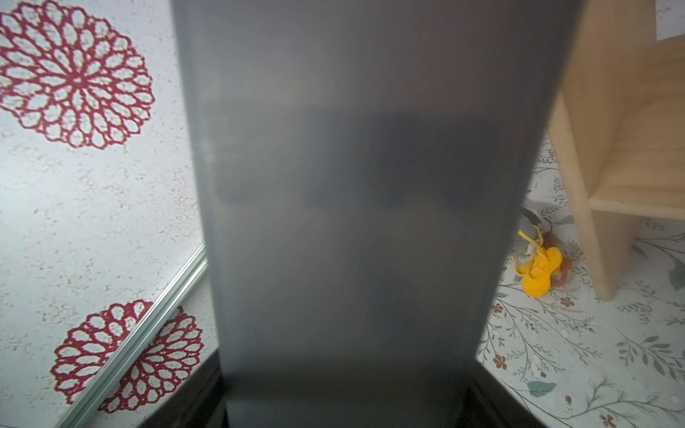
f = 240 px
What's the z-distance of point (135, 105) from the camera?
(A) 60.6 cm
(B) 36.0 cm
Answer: B
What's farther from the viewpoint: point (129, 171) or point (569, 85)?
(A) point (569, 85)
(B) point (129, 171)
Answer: B
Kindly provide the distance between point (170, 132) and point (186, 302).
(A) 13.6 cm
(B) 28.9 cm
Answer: B
